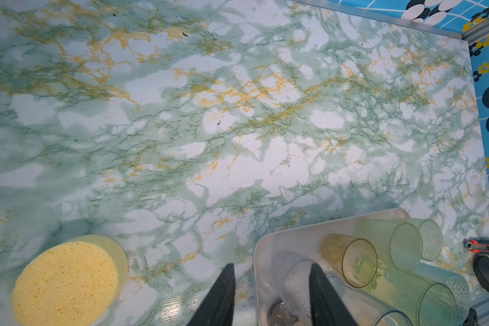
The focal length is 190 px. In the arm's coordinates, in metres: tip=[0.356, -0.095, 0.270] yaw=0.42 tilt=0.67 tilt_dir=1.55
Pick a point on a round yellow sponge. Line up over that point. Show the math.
Round yellow sponge: pixel (70, 284)
Where the gripper would land: (220, 214)
Error right in the picture ≈ -0.180 m
Error up in the picture ≈ -0.067 m
Picture right, in the arm's axes = (cos(yaw), sin(yaw)) = (cos(0.42), sin(0.42)) = (0.913, 0.408)
Picture up, in the arm's axes = (-sin(yaw), cos(yaw)) = (-0.408, 0.913)
Move = error right × picture right + error up × picture up = -0.180 × (0.913, 0.408) + (-0.067) × (-0.408, 0.913) = (-0.137, -0.135) m
Goal = tip + move = (0.356, -0.095) + (-0.137, -0.135) = (0.219, -0.230) m
Distance to move = √((-0.137)² + (-0.135)²) = 0.192 m
Lined up before moving (within 0.02 m)? 0.192 ≥ 0.02, so no
